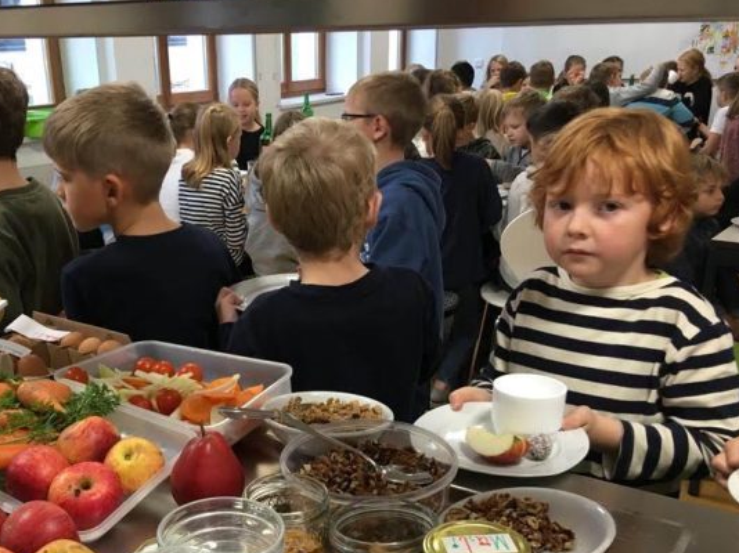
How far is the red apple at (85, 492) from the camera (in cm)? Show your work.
Edge pixels: (66, 512), (111, 467)
Real span ≈ 8.1 cm
Apparent span = √((111 - 66)² + (512 - 467)²) = 64 px
Focal length ≈ 800 px
Distance from the camera = focal length · real span / apparent span = 800 · 8.1 / 64 = 101.2 cm
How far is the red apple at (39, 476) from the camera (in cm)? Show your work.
Edge pixels: (52, 446), (16, 498)
Real span ≈ 8.4 cm
Apparent span = √((52 - 16)² + (498 - 446)²) = 63 px
Distance from the camera = focal length · real span / apparent span = 800 · 8.4 / 63 = 106.7 cm
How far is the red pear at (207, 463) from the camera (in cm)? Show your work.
Edge pixels: (169, 477), (244, 477)
Real span ≈ 9.7 cm
Apparent span = 244 - 169 = 75 px
Distance from the camera = focal length · real span / apparent span = 800 · 9.7 / 75 = 103.5 cm
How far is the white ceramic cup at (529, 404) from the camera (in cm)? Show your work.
Edge pixels: (492, 404), (566, 404)
Real span ≈ 10.9 cm
Apparent span = 566 - 492 = 74 px
Distance from the camera = focal length · real span / apparent span = 800 · 10.9 / 74 = 117.8 cm
